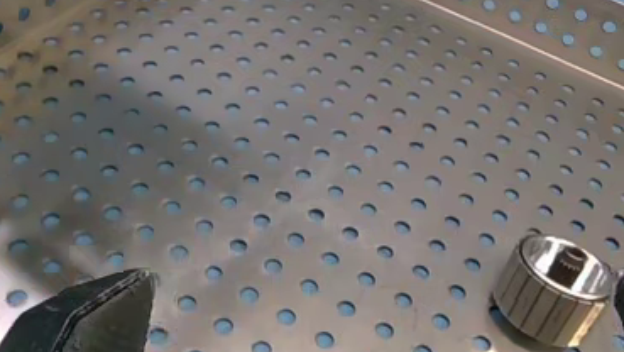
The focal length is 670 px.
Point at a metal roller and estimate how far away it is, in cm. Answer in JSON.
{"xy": [552, 290], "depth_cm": 21.5}
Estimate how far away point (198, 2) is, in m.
0.334
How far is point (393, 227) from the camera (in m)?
0.258
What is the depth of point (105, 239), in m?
0.236
